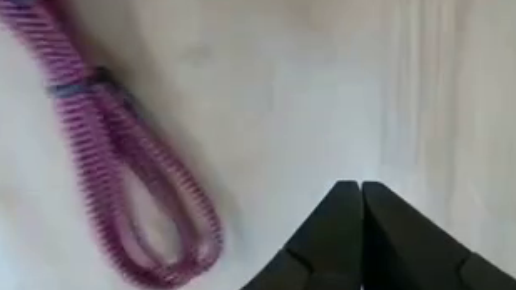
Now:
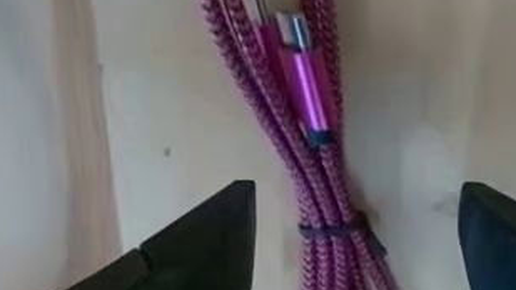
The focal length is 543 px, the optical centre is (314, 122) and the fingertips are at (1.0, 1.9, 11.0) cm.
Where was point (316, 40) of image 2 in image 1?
out of view
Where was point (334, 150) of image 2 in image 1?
[49, 6]
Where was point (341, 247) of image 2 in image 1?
[93, 104]
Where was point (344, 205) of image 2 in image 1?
[78, 62]
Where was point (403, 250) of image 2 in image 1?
[166, 105]
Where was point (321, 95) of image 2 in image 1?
out of view
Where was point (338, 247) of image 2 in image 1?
[89, 104]
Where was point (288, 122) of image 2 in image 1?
out of view
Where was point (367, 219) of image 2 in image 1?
[112, 75]
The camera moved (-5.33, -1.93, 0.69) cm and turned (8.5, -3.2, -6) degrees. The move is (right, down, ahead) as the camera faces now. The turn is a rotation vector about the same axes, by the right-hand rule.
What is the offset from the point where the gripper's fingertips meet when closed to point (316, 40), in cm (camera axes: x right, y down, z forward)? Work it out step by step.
Same point in image 1: out of view, so can't triangulate
Depth: about 10.9 cm
Right of the camera = (x - centre x) * depth / focal length = (316 - 314) * 10.9 / 543 = 0.0 cm
Down from the camera = (y - centre y) * depth / focal length = (40 - 122) * 10.9 / 543 = -1.6 cm
From the fingertips = (right, down, depth) - fingertips = (0.0, -1.6, 10.9) - (1.0, 1.9, 11.0) = (-1.0, -3.5, -0.1) cm
Is that point where the fingertips would close? no
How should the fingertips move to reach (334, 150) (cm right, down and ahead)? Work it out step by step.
Same point in image 1: (49, 6)
Lens distortion: small
With the camera's turn undone = (49, 6) rotated by (-8.5, 3.2, 6) degrees = (100, 66)
Disparity in x = 100 - 334 = -234 px
Pixels from centre = 100 - 314 = -214 px
Depth = (focal length * move right - pixels from centre * move ahead) / disparity = (543 * (-5.33) - (-214) * 0.69) / (-234) = (-2894.19 - (-147.66)) / (-234) = -2746.53 / (-234) = 11.7 cm
Right of the camera = (x - centre x) * depth / focal length = (334 - 314) * 11.7 / 543 = 0.4 cm
Down from the camera = (y - centre y) * depth / focal length = (150 - 122) * 11.7 / 543 = 0.6 cm
From the fingertips = (right, down, depth) - fingertips = (0.4, 0.6, 11.7) - (1.0, 1.9, 11.0) = (-0.6, -1.3, 0.7) cm
Is that point where the fingertips would close? maybe
